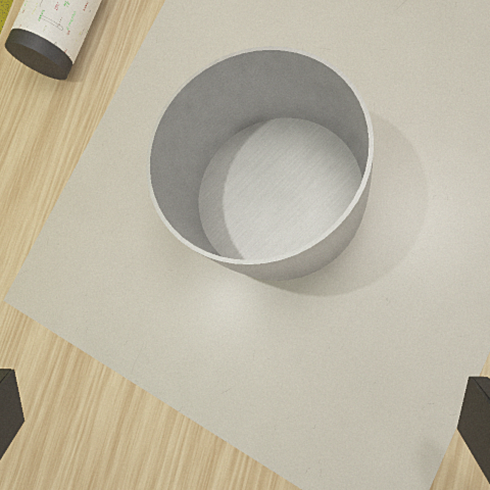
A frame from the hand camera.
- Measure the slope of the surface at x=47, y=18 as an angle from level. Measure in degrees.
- 36°.
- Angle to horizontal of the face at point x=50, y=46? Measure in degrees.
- 58°.
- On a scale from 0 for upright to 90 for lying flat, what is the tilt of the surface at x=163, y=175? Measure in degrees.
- 1°.
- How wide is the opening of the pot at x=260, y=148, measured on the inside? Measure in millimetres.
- 146 mm.
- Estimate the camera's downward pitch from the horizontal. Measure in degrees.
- 71°.
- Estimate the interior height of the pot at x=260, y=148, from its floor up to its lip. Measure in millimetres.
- 91 mm.
